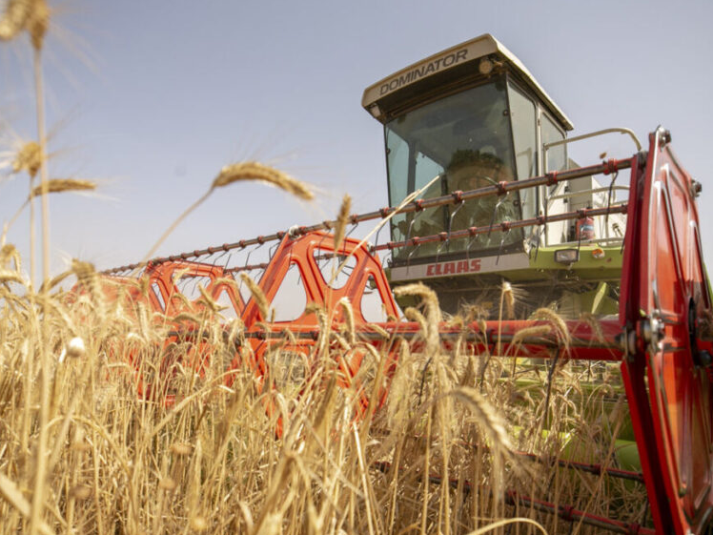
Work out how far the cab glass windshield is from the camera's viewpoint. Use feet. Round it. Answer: The depth is 14 feet.
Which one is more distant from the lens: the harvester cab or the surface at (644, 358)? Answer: The harvester cab is deeper.
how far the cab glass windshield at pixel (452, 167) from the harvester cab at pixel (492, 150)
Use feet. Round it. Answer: roughly 1 foot
